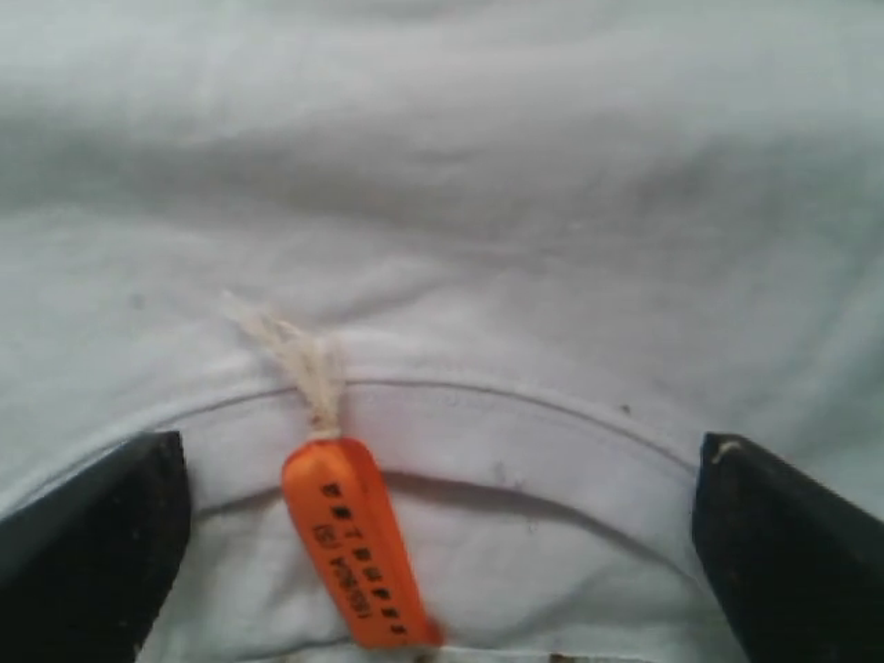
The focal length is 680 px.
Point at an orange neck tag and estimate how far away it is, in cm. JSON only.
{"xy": [333, 482], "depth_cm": 11.1}
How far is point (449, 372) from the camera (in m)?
0.128
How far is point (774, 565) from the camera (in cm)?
9.6
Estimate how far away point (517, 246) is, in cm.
12.6
